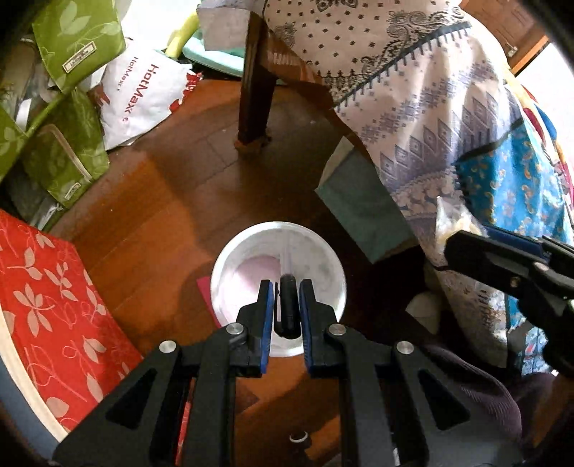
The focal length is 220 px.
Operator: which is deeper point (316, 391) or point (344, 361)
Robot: point (316, 391)
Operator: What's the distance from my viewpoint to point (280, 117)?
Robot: 0.614 m
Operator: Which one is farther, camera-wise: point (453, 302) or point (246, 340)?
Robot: point (453, 302)
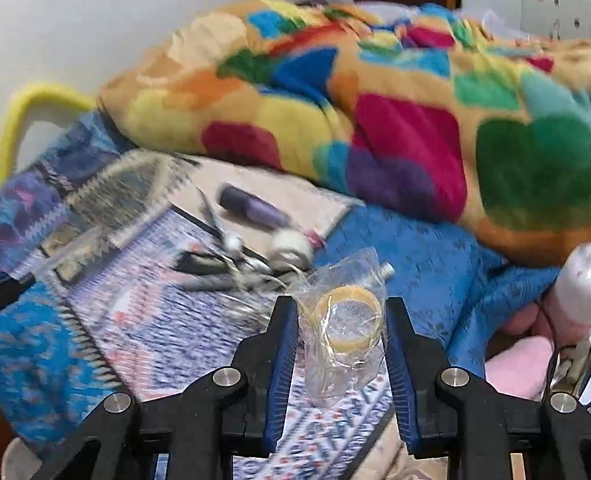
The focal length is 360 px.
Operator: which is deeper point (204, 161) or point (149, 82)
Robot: point (149, 82)
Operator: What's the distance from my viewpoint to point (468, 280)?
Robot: 0.284 m
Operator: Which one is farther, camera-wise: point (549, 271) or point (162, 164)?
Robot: point (162, 164)
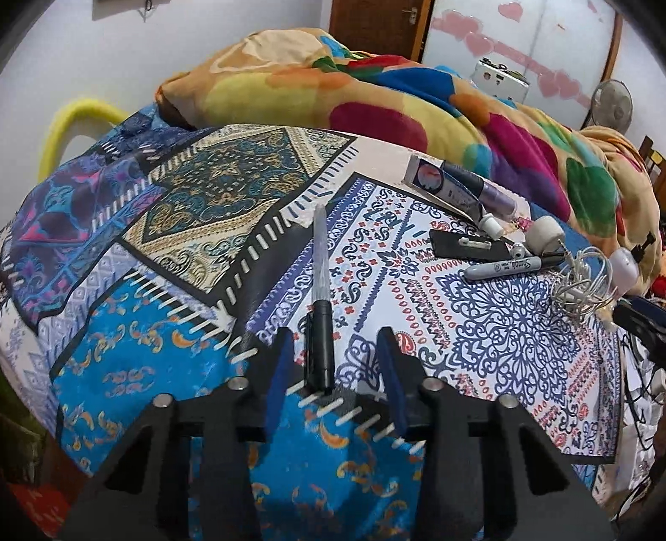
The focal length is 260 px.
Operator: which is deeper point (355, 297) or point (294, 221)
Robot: point (294, 221)
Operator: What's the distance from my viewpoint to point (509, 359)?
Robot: 0.130 m
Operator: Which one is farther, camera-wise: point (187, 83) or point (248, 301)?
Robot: point (187, 83)
